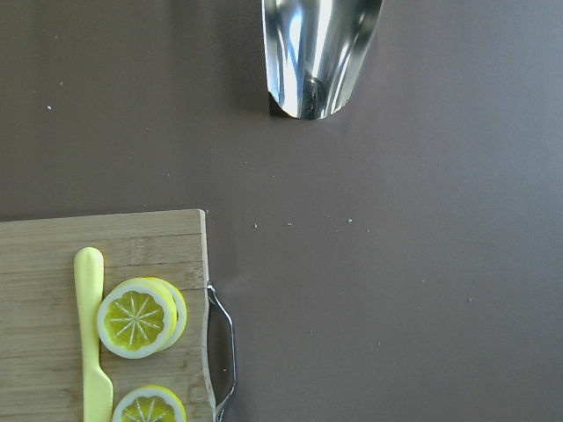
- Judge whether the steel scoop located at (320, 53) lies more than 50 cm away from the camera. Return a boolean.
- false
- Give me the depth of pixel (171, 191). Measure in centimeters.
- Maybe 35.1 cm.
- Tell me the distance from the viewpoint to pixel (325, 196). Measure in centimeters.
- Depth: 35.3 cm.
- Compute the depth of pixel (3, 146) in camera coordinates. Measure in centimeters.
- Depth: 35.1 cm.
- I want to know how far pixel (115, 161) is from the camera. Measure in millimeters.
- Its depth is about 352 mm.
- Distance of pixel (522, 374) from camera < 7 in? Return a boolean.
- false
